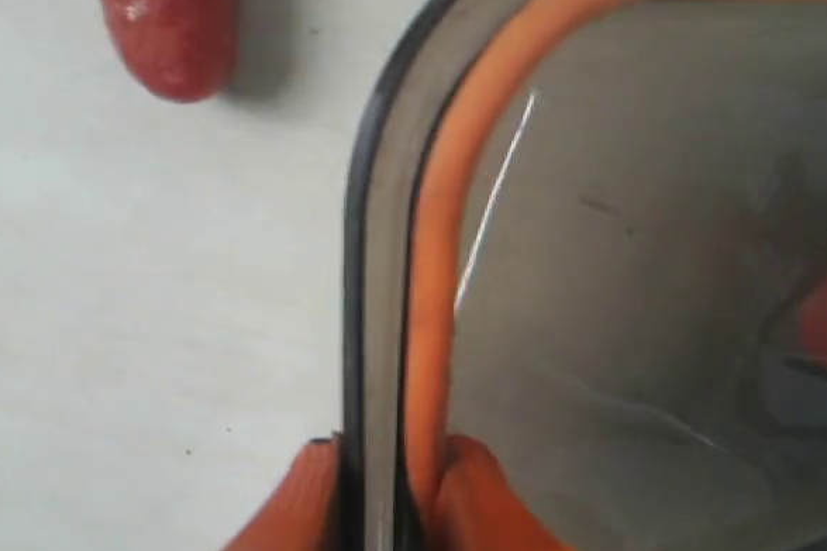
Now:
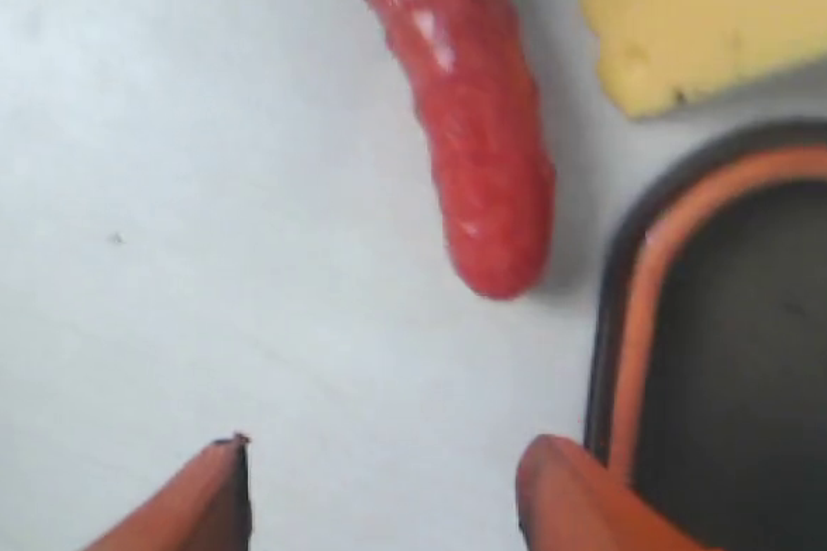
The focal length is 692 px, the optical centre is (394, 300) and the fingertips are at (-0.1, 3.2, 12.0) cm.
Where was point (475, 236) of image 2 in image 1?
[135, 20]
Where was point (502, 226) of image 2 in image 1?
[163, 7]
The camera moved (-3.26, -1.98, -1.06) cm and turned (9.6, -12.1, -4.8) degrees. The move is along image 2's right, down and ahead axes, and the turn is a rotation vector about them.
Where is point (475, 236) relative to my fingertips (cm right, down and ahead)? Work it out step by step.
Same point in image 1: (135, 20)
Lens distortion: small
Corrected for the turn = (135, 20) rotated by (-9.6, 12.1, 4.8) degrees = (317, 145)
Shift in x = 317 − 475 = -158 px
Pixels from centre = 317 − 394 = -77 px
Depth = (focal length × move right − pixels from centre × move ahead) / shift = (692 × (-3.26) − (-77) × (-1.06)) / (-158) = (-2255.92 − 81.62) / (-158) = -2337.54 / (-158) = 14.8 cm
Right of the camera = (x − centre x) × depth / focal length = (475 − 394) × 14.8 / 692 = 1.7 cm
Down from the camera = (y − centre y) × depth / focal length = (236 − 300) × 14.8 / 692 = -1.4 cm
Offset = (right, down, depth) − fingertips = (1.7, -1.4, 14.8) − (-0.1, 3.2, 12.0) = (1.8, -4.6, 2.8) cm
Between the fingers? no
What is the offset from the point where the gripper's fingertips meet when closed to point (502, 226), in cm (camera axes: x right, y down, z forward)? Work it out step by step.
Same point in image 1: (163, 7)
Lens distortion: small
Corrected for the turn = (163, 7) rotated by (-9.6, 12.1, 4.8) degrees = (343, 134)
Shift in x = 343 − 502 = -159 px
Pixels from centre = 343 − 394 = -51 px
Depth = (focal length × move right − pixels from centre × move ahead) / shift = (692 × (-3.26) − (-51) × (-1.06)) / (-159) = (-2255.92 − 54.06) / (-159) = -2309.98 / (-159) = 14.5 cm
Right of the camera = (x − centre x) × depth / focal length = (502 − 394) × 14.5 / 692 = 2.3 cm
Down from the camera = (y − centre y) × depth / focal length = (226 − 300) × 14.5 / 692 = -1.6 cm
Offset = (right, down, depth) − fingertips = (2.3, -1.6, 14.5) − (-0.1, 3.2, 12.0) = (2.4, -4.8, 2.5) cm
Between the fingers? no
